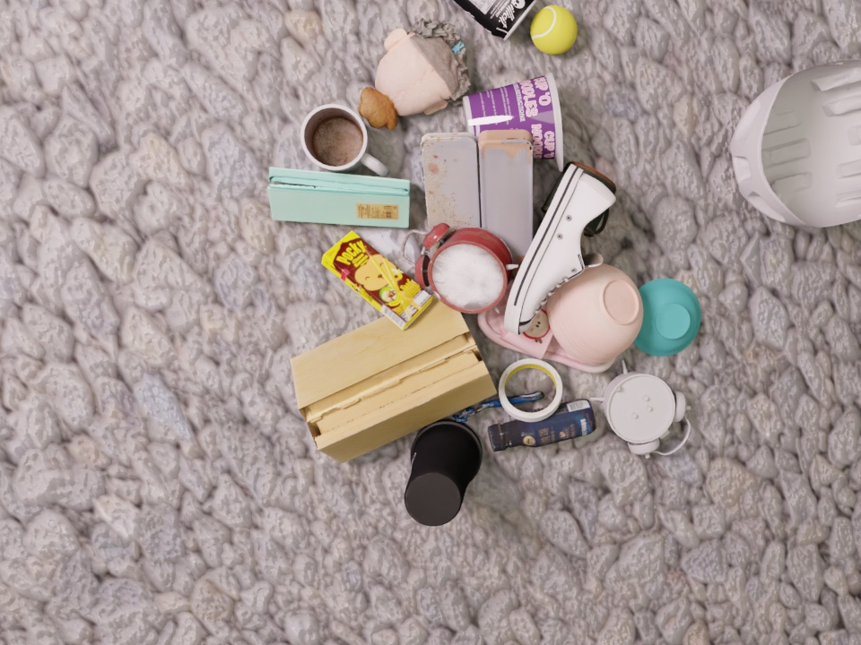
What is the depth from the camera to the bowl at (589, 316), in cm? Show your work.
Edges: (602, 263), (602, 369)
Actual size across the line of sight ≈ 15.1 cm
Apparent size = 369 - 263 = 106 px
Focal length ≈ 820 px
Depth = focal length × actual size / apparent size = 820 × 15.1 / 106 = 116.8 cm
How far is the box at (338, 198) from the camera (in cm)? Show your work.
Edges: (267, 193), (409, 202)
Actual size across the line of sight ≈ 19.3 cm
Apparent size = √((409 - 267)² + (202 - 193)²) = 142 px
Depth = focal length × actual size / apparent size = 820 × 19.3 / 142 = 111.5 cm
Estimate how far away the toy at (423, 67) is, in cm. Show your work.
Edges: (423, 18), (424, 114)
Actual size across the line of sight ≈ 13.1 cm
Apparent size = √((424 - 423)² + (114 - 18)²) = 96 px
Depth = focal length × actual size / apparent size = 820 × 13.1 / 96 = 111.9 cm
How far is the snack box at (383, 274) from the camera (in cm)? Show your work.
Edges: (333, 245), (419, 316)
Actual size across the line of sight ≈ 15.4 cm
Apparent size = √((419 - 333)² + (316 - 245)²) = 112 px
Depth = focal length × actual size / apparent size = 820 × 15.4 / 112 = 112.8 cm
